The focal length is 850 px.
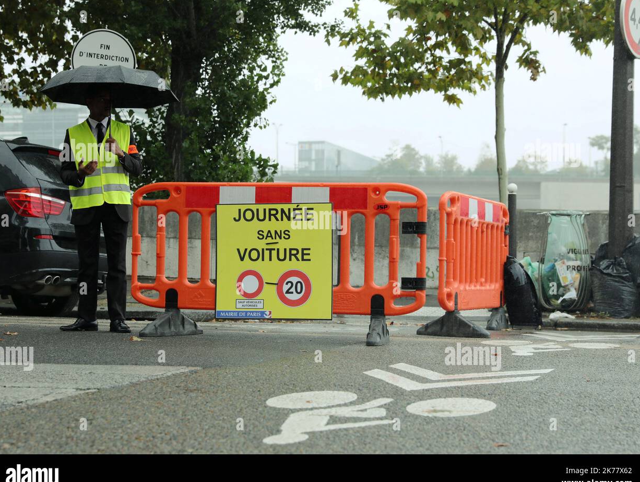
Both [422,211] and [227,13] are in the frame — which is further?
[227,13]

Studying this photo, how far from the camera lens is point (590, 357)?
6139 millimetres

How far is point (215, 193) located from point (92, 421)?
3715 mm

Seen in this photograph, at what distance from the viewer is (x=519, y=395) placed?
14.7ft

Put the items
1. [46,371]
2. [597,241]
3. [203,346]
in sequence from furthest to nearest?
[597,241]
[203,346]
[46,371]

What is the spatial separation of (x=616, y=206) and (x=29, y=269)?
6.78m

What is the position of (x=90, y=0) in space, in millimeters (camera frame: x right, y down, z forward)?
(-3671, -3843, 13694)

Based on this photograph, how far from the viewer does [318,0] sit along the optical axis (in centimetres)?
1493

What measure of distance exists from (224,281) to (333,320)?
337 centimetres

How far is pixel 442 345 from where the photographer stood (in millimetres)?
6599

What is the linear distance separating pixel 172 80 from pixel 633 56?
7284 millimetres

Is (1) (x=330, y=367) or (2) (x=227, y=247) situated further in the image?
(2) (x=227, y=247)

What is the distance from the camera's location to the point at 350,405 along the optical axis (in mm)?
4137

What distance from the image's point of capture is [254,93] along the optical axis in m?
14.2

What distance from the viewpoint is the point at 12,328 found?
7384 millimetres

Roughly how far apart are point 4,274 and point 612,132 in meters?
7.33

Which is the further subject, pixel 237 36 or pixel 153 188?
pixel 237 36

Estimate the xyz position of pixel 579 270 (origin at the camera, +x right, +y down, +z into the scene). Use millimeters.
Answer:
(3183, 365, 10479)

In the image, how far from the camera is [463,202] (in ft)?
25.8

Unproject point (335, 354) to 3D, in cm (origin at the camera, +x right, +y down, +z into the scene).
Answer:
(11, 79, 596)

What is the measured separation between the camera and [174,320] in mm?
7296

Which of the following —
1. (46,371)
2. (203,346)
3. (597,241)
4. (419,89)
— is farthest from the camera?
(419,89)

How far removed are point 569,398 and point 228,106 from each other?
1044 cm
